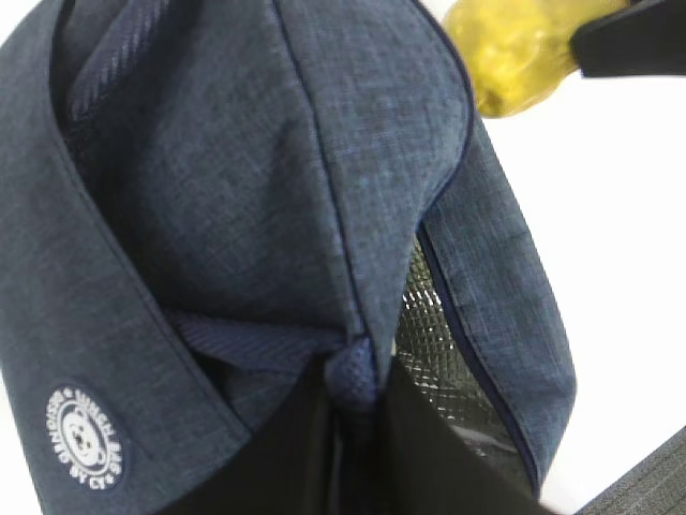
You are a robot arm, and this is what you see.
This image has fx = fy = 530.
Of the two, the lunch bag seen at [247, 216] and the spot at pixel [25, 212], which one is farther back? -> spot at pixel [25, 212]
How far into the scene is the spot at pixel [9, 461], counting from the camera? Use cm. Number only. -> 27.3
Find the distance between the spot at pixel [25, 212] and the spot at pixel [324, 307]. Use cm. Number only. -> 9.2
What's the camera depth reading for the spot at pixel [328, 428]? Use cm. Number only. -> 9.5
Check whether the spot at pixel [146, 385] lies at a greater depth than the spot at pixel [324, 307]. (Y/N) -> Y.
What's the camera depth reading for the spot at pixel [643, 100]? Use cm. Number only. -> 41.4
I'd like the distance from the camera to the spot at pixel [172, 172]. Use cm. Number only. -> 13.6
